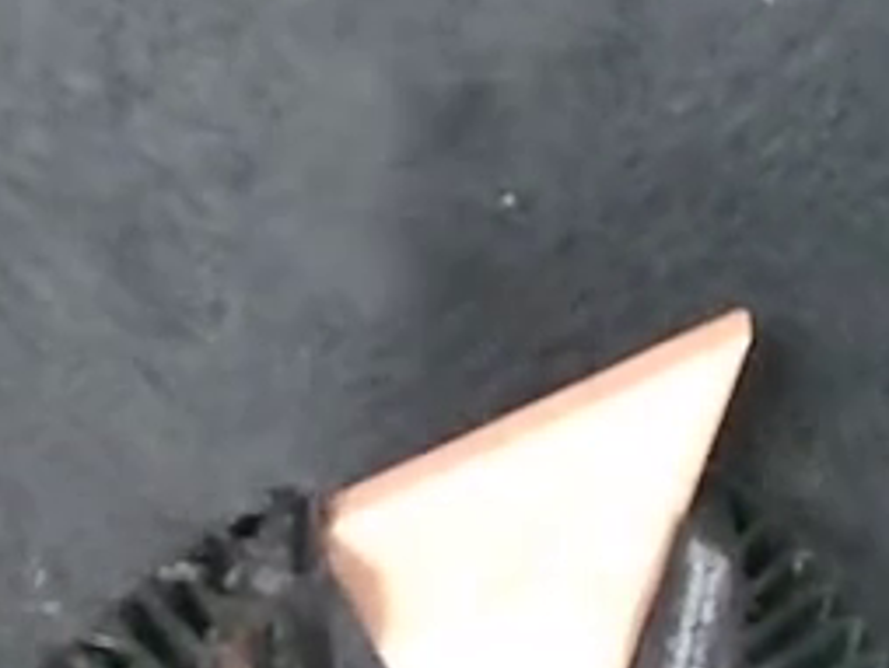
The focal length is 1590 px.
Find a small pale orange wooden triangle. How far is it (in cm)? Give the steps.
Pixel: (540, 557)
Endpoints: (338, 496), (646, 611)
Span in pixels = √((646 − 338)² + (611 − 496)²) = 329 px
True span ≈ 2.6 cm
Distance = focal length × true span / span in pixels = 1590 × 2.6 / 329 = 12.6 cm
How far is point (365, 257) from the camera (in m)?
0.127
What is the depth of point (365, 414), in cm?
13.2
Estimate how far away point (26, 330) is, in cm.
13.2
